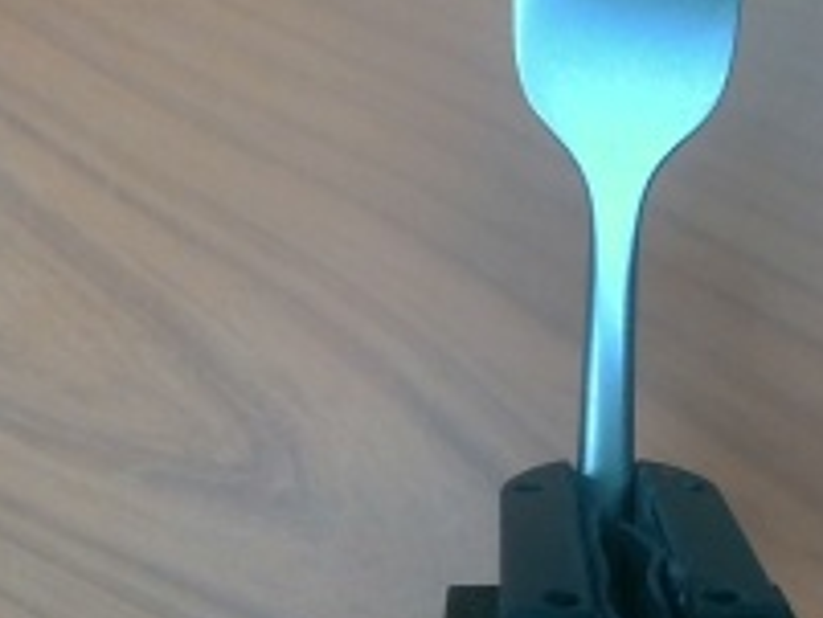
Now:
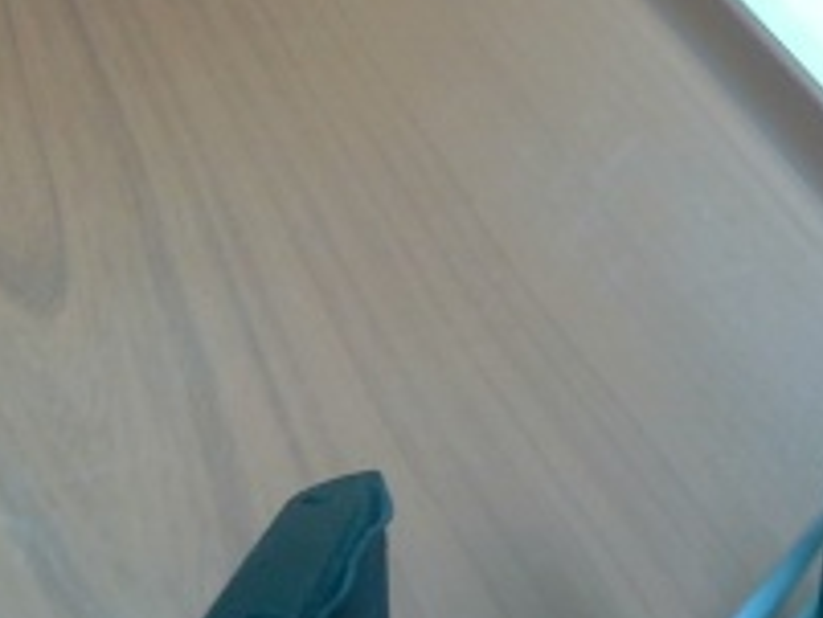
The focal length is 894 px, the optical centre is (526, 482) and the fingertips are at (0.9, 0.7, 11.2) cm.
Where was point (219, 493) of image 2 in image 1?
[94, 277]
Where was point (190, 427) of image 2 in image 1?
[29, 239]
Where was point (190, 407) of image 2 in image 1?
[14, 221]
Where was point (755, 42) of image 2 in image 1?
out of view
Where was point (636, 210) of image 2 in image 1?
out of view
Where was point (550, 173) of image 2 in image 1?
out of view
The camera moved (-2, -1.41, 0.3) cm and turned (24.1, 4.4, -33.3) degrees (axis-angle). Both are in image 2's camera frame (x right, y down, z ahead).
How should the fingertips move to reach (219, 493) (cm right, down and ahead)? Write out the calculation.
Match in image 1: (94, 277)
Lens distortion: small
Corrected for the turn = (94, 277) rotated by (-24.1, -4.4, 33.3) degrees = (115, 418)
Parallax in x = 115 - 219 = -104 px
Pixels from centre = 115 - 526 = -411 px
Depth = (focal length × move right - pixels from centre × move ahead) / parallax = (894 × (-2) - (-411) × 0.3) / (-104) = (-1788 - (-123.3)) / (-104) = -1664.7 / (-104) = 16.0 cm
Right of the camera = (x - centre x) × depth / focal length = (219 - 526) × 16.0 / 894 = -5.5 cm
Down from the camera = (y - centre y) × depth / focal length = (493 - 482) × 16.0 / 894 = 0.2 cm
From the fingertips = (right, down, depth) - fingertips = (-5.5, 0.2, 16.0) - (0.9, 0.7, 11.2) = (-6.4, -0.5, 4.8) cm
Would closing now pinch that exact spot? no
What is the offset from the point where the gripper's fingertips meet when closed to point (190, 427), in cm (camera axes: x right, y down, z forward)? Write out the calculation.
Match in image 1: (29, 239)
Lens distortion: small
Corrected for the turn = (29, 239) rotated by (-24.1, -4.4, 33.3) degrees = (90, 358)
Parallax in x = 90 - 190 = -100 px
Pixels from centre = 90 - 526 = -436 px
Depth = (focal length × move right - pixels from centre × move ahead) / parallax = (894 × (-2) - (-436) × 0.3) / (-100) = (-1788 - (-130.8)) / (-100) = -1657.2 / (-100) = 16.6 cm
Right of the camera = (x - centre x) × depth / focal length = (190 - 526) × 16.6 / 894 = -6.2 cm
Down from the camera = (y - centre y) × depth / focal length = (427 - 482) × 16.6 / 894 = -1.0 cm
From the fingertips = (right, down, depth) - fingertips = (-6.2, -1.0, 16.6) - (0.9, 0.7, 11.2) = (-7.1, -1.7, 5.4) cm
Would closing now pinch that exact spot? no
